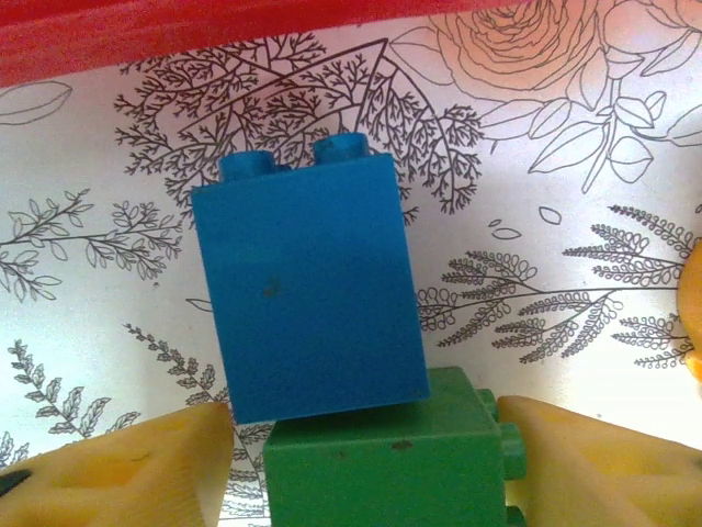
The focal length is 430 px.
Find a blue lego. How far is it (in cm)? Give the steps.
Pixel: (307, 291)
Opposite edges: (291, 169), (331, 413)
Span in the image = √((331 - 291)² + (413 - 169)²) = 247 px
Actual span ≈ 3.8 cm
Depth = focal length × actual span / span in the image = 430 × 3.8 / 247 = 6.6 cm
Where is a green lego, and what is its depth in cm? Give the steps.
Pixel: (384, 462)
Opposite edges: (264, 446), (523, 446)
Span in the image = 523 - 264 = 259 px
Actual span ≈ 4.4 cm
Depth = focal length × actual span / span in the image = 430 × 4.4 / 259 = 7.3 cm
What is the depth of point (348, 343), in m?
0.066
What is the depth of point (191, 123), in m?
0.095
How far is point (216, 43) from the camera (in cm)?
7.0
